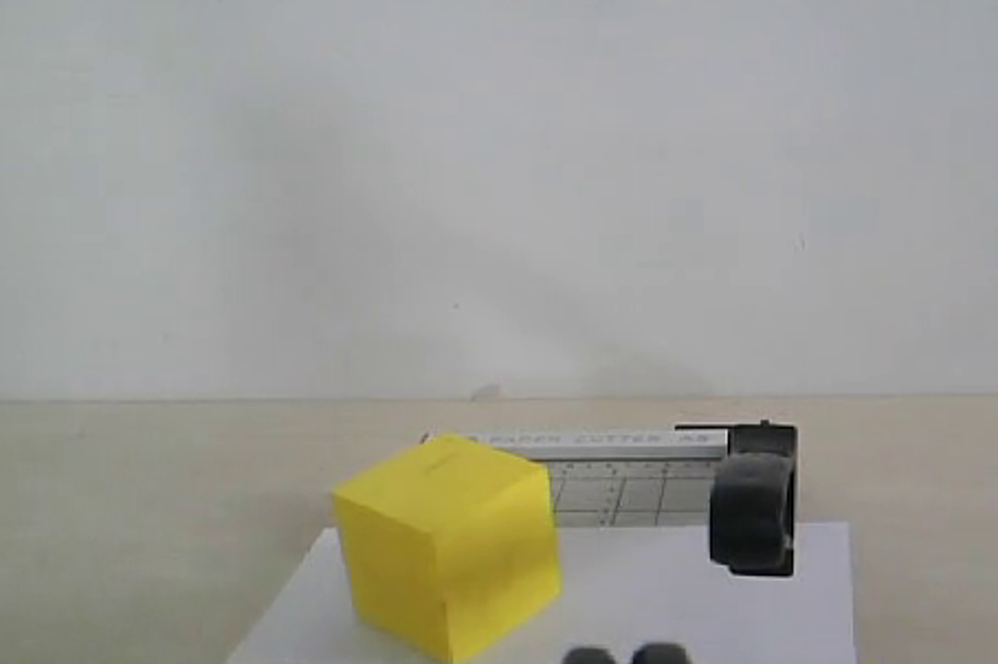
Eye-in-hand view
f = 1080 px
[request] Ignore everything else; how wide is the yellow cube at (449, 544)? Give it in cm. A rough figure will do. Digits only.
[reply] 8
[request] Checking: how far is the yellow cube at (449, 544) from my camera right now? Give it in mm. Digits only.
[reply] 393
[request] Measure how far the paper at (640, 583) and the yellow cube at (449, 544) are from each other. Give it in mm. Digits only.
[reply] 96
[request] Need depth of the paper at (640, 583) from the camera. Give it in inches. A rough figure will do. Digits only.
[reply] 18
